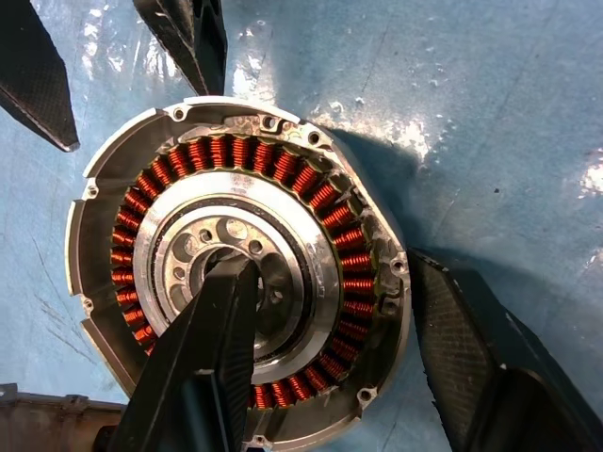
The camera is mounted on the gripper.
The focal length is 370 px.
Of pixel column 95, row 86 and pixel column 478, row 286, nearest the camera position is pixel column 478, row 286.
In camera coordinates, pixel column 378, row 252 has a depth of 0.093 m.
As far as I can tell, pixel column 100, row 216 is 0.111 m from the camera.
The direct distance between pixel column 122, row 354 and pixel column 95, row 86 works out to 0.119 m.
The image puts pixel column 122, row 354 at a depth of 0.116 m.
